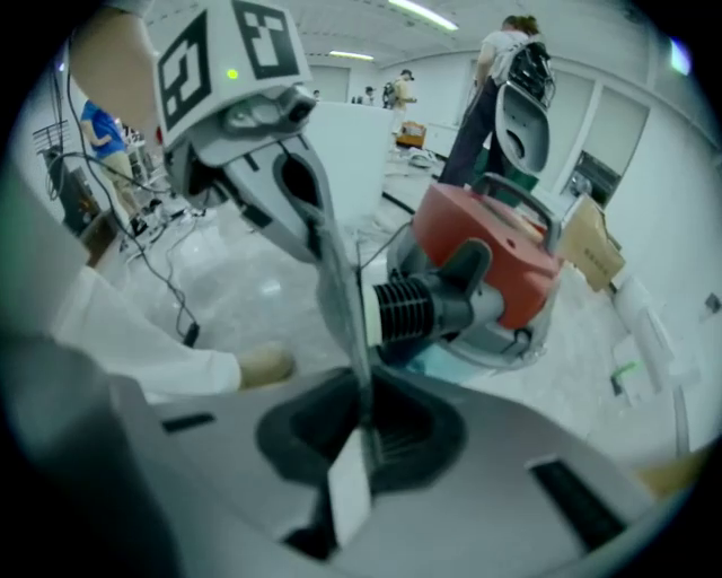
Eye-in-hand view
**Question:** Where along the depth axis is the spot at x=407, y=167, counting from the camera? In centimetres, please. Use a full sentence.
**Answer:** The range from the camera to the spot at x=407, y=167 is 198.2cm.

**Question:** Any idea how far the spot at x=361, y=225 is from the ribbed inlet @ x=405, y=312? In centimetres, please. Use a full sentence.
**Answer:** The distance separating the spot at x=361, y=225 and the ribbed inlet @ x=405, y=312 is roughly 82.8cm.

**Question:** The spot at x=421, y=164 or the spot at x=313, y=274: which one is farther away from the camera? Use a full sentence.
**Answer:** Of the two, the spot at x=421, y=164 and the spot at x=313, y=274, the farther is the spot at x=421, y=164.

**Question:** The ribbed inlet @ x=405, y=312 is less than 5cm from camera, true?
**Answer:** no

